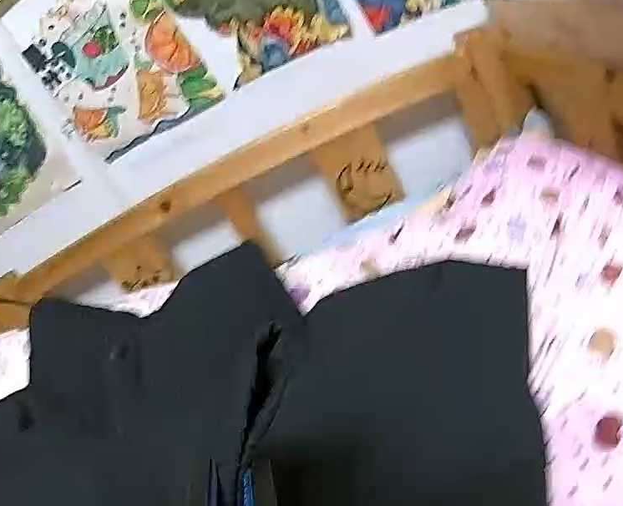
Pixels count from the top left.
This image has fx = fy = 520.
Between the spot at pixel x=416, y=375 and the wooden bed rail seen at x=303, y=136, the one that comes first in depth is the spot at pixel x=416, y=375.
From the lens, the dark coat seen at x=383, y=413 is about 10 inches away.
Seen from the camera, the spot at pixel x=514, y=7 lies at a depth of 27 inches.
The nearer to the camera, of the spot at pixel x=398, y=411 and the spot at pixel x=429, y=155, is the spot at pixel x=398, y=411.
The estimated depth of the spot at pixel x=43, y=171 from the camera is 35 inches.
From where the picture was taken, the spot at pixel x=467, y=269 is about 12 inches away.
